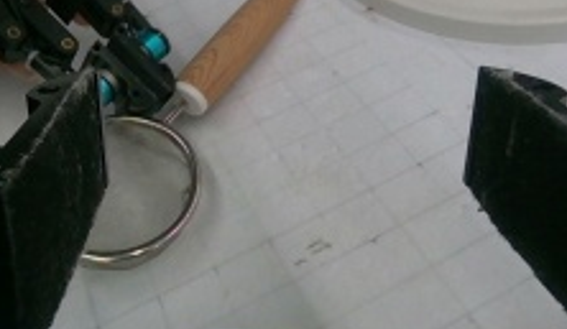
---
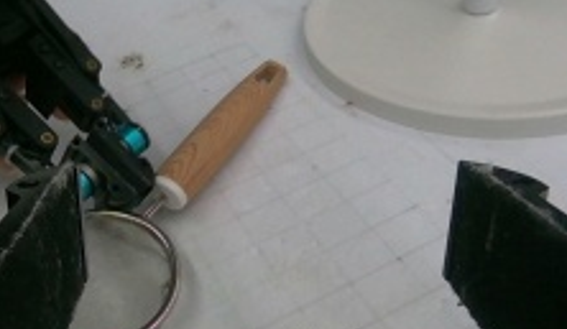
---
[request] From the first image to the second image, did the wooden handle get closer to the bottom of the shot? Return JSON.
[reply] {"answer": "yes"}
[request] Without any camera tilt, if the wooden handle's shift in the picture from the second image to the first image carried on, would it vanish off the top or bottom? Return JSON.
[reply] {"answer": "top"}
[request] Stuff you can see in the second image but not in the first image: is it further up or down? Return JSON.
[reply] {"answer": "up"}
